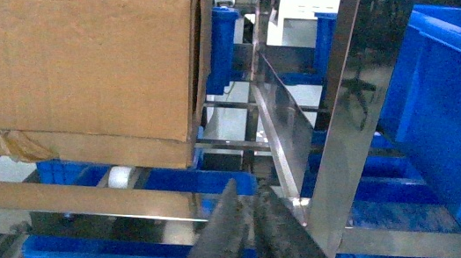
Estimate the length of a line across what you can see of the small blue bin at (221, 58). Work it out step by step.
True size ~ 18.3 cm
Edge pixels: (219, 94), (226, 7)
Size in the image = sqrt((226 - 219)**2 + (94 - 7)**2) = 87 px
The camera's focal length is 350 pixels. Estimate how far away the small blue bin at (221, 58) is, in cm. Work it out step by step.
Depth = focal length * true size / size in the image = 350 * 18.3 / 87 = 73.6 cm
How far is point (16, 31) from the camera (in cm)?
36.2
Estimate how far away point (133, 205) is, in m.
0.35
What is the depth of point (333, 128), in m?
0.28
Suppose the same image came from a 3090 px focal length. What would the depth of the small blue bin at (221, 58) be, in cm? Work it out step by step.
Depth = focal length * true size / size in the image = 3090 * 18.3 / 87 = 650.0 cm
